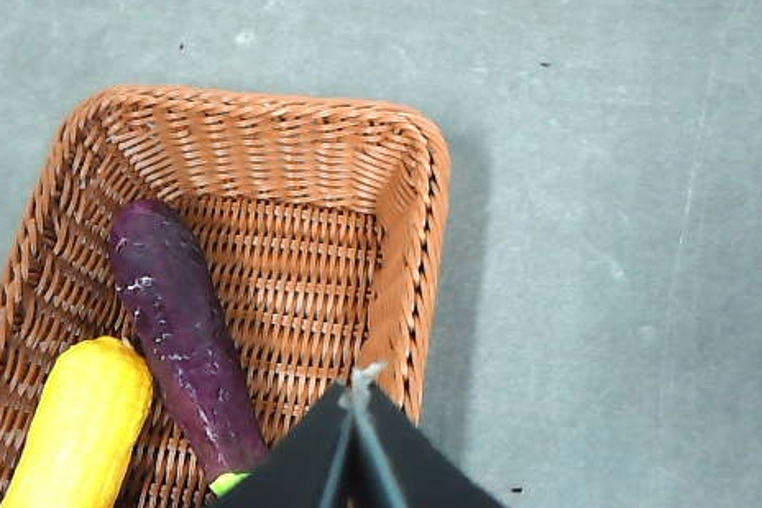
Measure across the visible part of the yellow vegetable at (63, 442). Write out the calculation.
Physical size ≈ 4.4 cm
Endpoints: (29, 429), (127, 467)
Apparent size = √((127 − 29)² + (467 − 429)²) = 105 px
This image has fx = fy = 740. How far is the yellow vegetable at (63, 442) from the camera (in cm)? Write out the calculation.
Depth = focal length × physical size ÷ apparent size = 740 × 4.4 ÷ 105 = 31.0 cm
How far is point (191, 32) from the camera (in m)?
0.47
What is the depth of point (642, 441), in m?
0.34
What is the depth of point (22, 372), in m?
0.33
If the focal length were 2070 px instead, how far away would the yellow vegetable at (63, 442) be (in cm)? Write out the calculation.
Depth = focal length × physical size ÷ apparent size = 2070 × 4.4 ÷ 105 = 86.7 cm
